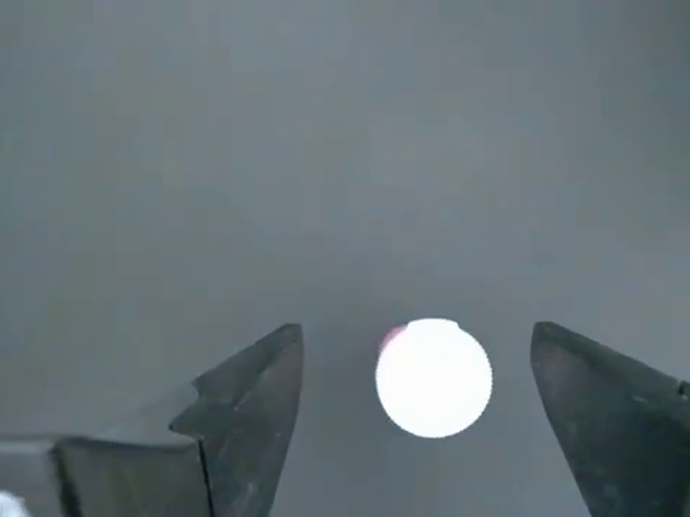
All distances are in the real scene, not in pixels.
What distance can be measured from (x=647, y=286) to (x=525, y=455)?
77 millimetres

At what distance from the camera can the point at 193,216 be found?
0.18 metres

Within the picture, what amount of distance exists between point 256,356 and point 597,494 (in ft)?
0.21

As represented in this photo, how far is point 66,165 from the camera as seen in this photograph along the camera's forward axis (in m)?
0.18

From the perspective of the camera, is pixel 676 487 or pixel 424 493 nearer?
pixel 676 487

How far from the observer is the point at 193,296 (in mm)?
174

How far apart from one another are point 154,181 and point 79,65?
0.06 m

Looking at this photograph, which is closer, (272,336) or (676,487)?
(676,487)

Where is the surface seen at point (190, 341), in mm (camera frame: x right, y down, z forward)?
(-56, 30, 171)

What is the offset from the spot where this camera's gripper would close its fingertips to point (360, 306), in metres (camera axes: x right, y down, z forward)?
(-0.011, -0.002, 0.062)

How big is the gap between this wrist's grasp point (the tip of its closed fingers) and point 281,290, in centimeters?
7.6

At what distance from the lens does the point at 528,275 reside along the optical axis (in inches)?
6.65

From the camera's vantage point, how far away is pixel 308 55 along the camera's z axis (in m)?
0.18

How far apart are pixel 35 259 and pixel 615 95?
0.23 meters

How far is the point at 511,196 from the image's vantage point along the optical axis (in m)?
0.17

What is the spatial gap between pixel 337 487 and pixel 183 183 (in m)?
0.12

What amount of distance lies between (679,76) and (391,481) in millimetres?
191

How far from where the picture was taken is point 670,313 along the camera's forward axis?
0.17 m

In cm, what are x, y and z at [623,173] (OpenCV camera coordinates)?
(10.7, -3.3, 17.3)

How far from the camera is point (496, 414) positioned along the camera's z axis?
0.16 meters

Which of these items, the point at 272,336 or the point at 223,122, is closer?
the point at 272,336

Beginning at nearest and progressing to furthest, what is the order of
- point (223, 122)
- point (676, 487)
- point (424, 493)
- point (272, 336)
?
point (676, 487) → point (272, 336) → point (424, 493) → point (223, 122)

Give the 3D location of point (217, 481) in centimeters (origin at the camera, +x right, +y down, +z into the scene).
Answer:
(-1.7, 3.0, 6.3)

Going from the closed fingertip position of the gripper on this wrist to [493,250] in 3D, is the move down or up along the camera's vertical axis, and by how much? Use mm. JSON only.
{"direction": "up", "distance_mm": 22}

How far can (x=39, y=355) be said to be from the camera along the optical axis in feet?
0.57

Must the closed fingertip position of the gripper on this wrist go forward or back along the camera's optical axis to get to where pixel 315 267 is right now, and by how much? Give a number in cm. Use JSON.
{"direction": "forward", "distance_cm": 6.5}

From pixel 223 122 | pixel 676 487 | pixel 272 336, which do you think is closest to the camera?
pixel 676 487
